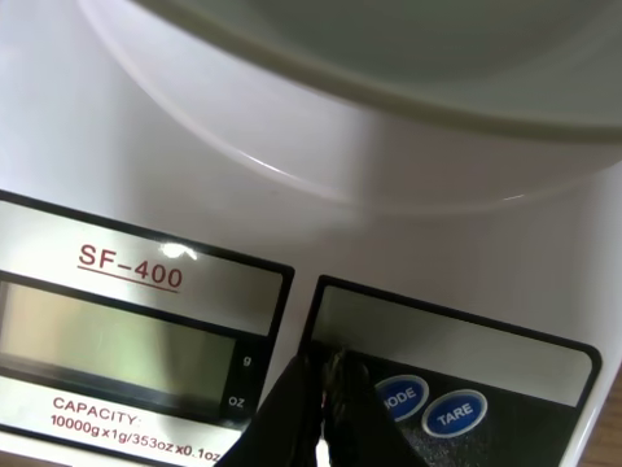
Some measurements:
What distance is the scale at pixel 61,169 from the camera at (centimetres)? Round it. 9
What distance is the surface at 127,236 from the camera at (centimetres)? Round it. 9
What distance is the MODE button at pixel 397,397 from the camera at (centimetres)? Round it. 10
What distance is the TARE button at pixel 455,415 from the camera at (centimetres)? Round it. 10
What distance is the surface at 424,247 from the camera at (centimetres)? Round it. 9
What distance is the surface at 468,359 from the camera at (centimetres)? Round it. 9
